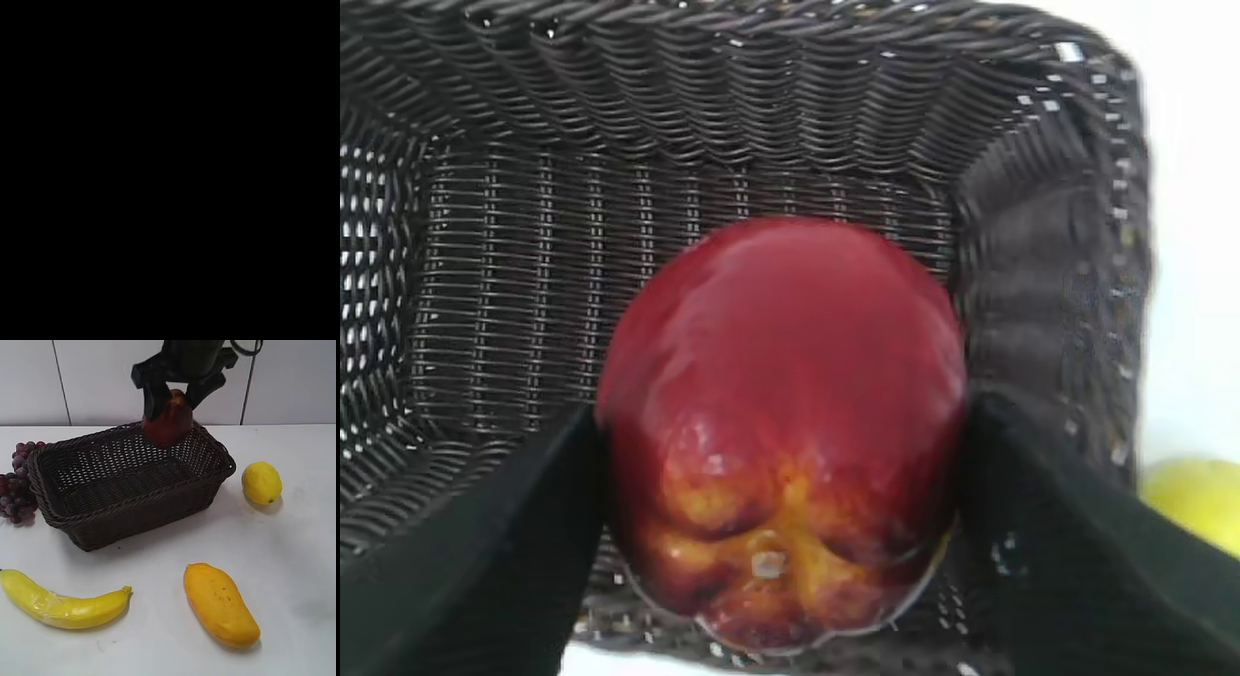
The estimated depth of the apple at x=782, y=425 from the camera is 9 centimetres.
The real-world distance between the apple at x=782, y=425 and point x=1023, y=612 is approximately 4 centimetres.
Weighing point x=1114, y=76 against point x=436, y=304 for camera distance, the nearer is point x=1114, y=76.
